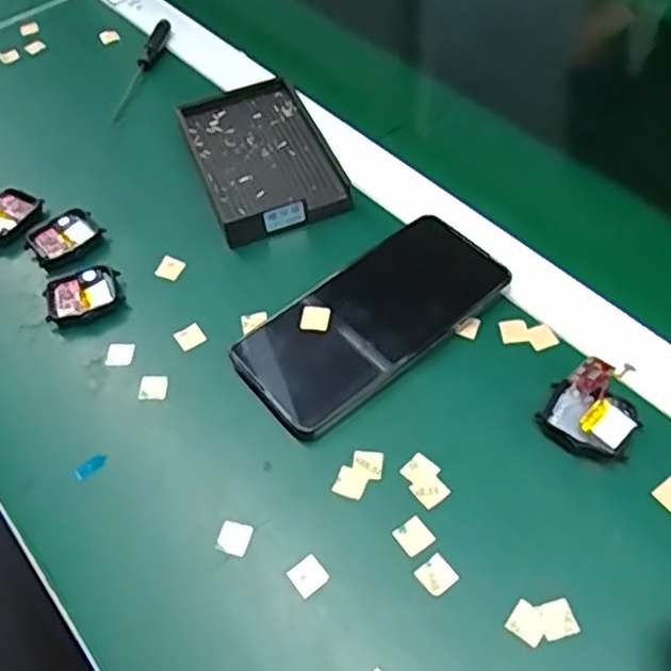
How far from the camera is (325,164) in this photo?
0.504m

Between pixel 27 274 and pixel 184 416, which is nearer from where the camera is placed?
pixel 184 416

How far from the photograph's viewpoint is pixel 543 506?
35.8cm

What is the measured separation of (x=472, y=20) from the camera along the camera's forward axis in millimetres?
1087

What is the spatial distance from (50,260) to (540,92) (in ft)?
3.420

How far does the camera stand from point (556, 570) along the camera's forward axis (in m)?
0.339

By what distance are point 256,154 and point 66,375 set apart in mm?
204

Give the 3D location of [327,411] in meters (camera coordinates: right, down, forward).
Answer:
(-0.004, 0.042, 0.394)

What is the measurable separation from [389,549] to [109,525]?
0.144 m

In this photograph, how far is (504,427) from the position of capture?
38.5 cm

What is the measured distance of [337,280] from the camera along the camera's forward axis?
1.452ft

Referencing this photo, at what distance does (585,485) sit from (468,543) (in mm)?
69

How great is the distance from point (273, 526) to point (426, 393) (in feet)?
0.366

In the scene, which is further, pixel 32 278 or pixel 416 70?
pixel 416 70

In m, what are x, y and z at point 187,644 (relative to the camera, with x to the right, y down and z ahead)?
(-0.067, 0.141, 0.325)

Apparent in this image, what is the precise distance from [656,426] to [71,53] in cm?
56.8

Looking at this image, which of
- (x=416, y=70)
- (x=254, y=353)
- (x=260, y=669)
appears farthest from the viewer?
(x=416, y=70)

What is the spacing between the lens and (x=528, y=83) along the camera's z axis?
4.109 feet

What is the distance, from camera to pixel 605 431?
1.206ft

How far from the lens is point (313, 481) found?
37.5cm

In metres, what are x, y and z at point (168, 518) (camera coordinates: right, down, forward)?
(-0.086, 0.094, 0.369)

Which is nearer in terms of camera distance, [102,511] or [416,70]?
[102,511]

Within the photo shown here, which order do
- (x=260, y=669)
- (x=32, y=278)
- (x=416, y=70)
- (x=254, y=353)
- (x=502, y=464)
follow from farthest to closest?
(x=416, y=70) > (x=32, y=278) > (x=254, y=353) > (x=502, y=464) > (x=260, y=669)
